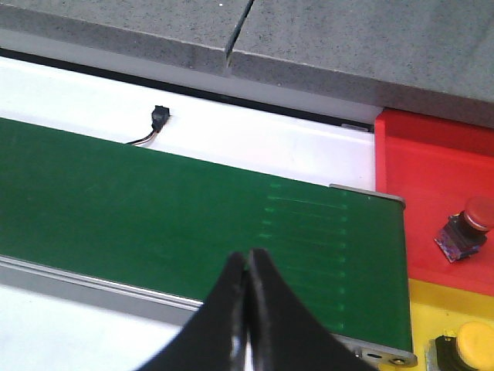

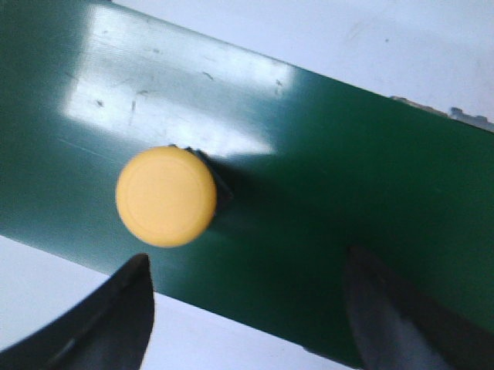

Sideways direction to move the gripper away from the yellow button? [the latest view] Right.
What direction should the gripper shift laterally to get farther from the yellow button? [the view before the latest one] Left.
